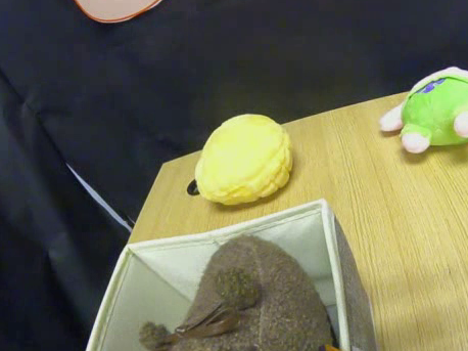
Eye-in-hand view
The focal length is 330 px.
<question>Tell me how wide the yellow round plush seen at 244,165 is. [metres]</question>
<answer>Around 0.139m, I'd say.</answer>
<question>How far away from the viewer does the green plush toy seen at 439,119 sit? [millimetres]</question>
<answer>Somewhere near 396mm.</answer>
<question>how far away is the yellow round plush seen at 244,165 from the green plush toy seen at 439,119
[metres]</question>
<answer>Around 0.283m, point to point.</answer>
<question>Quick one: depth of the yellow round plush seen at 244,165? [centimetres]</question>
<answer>About 47.5cm from the camera.</answer>
